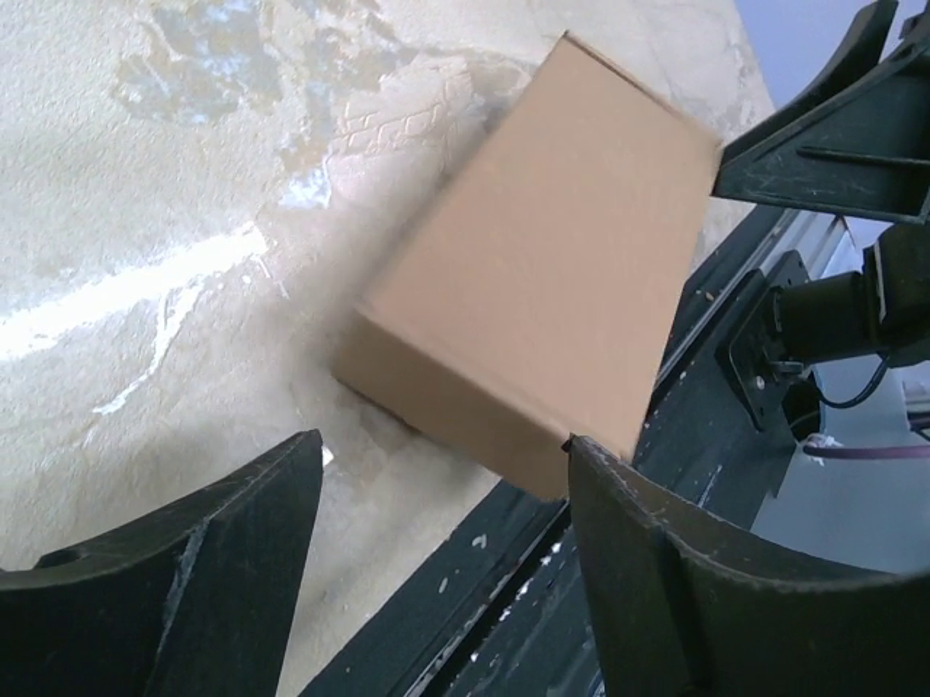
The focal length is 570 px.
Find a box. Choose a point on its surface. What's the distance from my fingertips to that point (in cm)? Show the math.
Where the fingertips would meet: at (442, 446), depth ≈ 14.8 cm
Box: at (545, 289), depth ≈ 18.6 cm
Ahead = object depth - fingertip depth = 18.6 - 14.8 = 3.8 cm
Right of the fingertips ≈ 3.2 cm
Down from the fingertips ≈ -4.5 cm
Distance = sqrt(ahead^2 + right^2 + down^2) = sqrt(3.8^2 + 3.2^2 + (-4.5)^2) = 6.7 cm
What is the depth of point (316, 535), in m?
0.187
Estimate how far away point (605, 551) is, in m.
0.108
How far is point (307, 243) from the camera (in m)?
0.204
